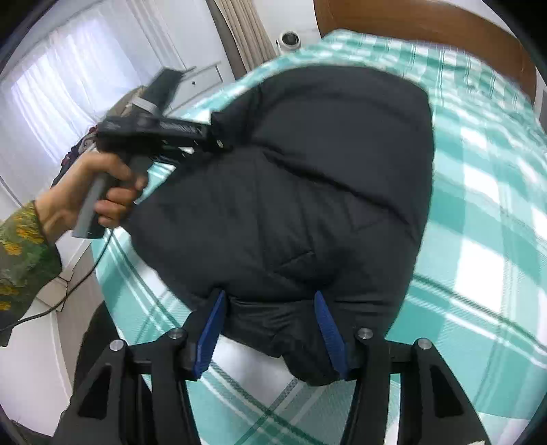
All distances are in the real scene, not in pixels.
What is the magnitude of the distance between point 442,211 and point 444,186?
5.0 cm

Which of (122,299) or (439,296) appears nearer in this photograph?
(439,296)

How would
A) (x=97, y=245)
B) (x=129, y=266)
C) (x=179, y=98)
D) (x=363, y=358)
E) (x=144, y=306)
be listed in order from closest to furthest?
1. (x=363, y=358)
2. (x=144, y=306)
3. (x=129, y=266)
4. (x=97, y=245)
5. (x=179, y=98)

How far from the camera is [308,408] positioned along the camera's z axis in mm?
122

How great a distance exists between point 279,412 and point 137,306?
245 mm

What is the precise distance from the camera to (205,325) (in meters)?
0.082

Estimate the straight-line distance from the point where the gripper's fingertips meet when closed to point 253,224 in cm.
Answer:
4.6

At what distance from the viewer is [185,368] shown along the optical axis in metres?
0.057

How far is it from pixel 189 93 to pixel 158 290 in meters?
1.851

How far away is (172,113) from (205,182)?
70.25 inches

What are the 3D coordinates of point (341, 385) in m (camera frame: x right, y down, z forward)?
(0.057, 0.121, 0.130)

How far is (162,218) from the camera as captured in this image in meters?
0.153

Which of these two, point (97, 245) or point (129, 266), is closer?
point (129, 266)

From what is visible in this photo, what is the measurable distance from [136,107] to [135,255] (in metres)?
0.251

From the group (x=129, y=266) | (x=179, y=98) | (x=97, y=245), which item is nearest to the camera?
(x=129, y=266)

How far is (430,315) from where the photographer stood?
0.467 feet

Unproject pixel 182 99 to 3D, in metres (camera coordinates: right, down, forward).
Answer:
(-0.757, -1.177, 1.418)

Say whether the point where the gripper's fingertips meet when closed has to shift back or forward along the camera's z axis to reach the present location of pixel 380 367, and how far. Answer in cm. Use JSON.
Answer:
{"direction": "back", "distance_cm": 8.1}

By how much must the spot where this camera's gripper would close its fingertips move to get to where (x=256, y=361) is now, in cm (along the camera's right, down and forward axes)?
(-1.5, 8.5, 4.8)

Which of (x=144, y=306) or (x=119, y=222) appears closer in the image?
(x=119, y=222)

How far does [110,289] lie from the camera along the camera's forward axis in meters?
0.286

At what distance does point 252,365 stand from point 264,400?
1.55 inches

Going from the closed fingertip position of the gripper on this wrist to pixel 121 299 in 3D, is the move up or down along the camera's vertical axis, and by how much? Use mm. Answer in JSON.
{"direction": "down", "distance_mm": 68}

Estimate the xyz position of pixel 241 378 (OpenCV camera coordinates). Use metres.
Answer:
(-0.028, 0.141, 0.170)

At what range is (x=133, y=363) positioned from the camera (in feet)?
0.180

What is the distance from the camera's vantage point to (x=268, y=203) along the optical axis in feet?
0.453

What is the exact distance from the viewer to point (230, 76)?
1614 mm
